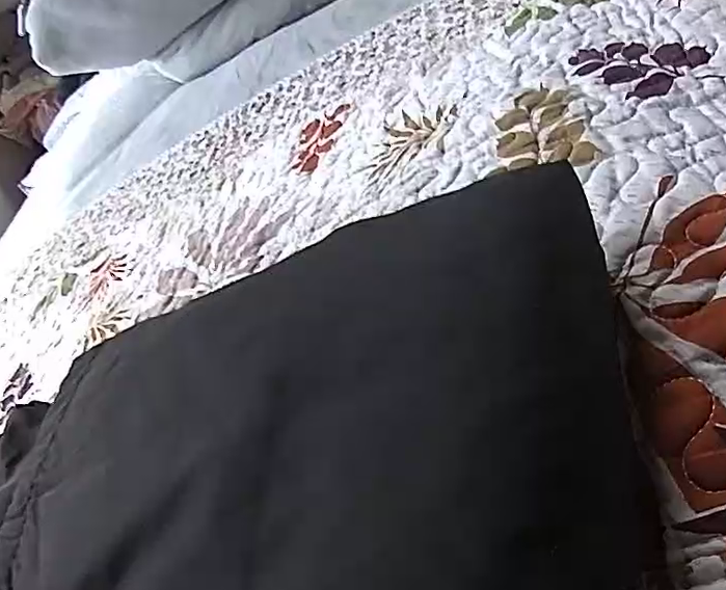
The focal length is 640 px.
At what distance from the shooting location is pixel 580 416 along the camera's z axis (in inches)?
6.13

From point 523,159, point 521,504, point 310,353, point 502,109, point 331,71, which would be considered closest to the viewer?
point 521,504

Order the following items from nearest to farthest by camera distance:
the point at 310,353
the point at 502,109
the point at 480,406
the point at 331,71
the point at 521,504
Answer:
the point at 521,504
the point at 480,406
the point at 310,353
the point at 502,109
the point at 331,71

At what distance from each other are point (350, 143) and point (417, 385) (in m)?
0.352

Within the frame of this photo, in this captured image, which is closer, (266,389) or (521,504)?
(521,504)

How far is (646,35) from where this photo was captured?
0.352m

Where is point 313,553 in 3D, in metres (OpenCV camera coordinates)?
(-0.015, 0.070, 0.164)

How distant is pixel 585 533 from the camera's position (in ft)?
0.444

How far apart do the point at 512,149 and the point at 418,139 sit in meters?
0.098

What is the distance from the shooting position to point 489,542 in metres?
0.138

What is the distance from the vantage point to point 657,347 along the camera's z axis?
0.198 metres

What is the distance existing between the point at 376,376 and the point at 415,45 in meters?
0.485

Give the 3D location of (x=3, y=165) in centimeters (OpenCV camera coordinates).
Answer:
(-126.8, -51.8, 197.7)

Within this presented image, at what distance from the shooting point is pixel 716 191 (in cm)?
23.0

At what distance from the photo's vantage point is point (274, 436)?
0.202m

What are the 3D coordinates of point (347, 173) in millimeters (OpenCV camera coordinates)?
(-13, -89, 462)

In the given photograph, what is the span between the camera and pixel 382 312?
0.209 m

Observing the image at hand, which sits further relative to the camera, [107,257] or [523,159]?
[107,257]

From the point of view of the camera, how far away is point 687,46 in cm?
31.8

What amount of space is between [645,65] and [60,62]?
101.9 centimetres

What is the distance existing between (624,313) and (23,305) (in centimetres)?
80.8

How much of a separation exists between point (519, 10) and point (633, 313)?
1.248 ft
